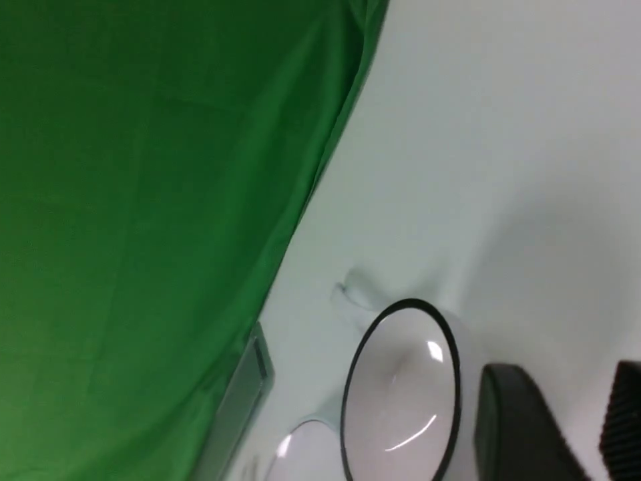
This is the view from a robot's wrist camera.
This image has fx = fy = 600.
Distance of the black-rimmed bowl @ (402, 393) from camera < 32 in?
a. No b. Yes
b
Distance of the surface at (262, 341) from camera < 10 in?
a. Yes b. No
b
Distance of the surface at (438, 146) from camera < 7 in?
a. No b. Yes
a
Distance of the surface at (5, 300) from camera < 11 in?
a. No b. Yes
a
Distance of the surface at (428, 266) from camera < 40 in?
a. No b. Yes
b
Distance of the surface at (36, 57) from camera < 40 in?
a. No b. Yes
b
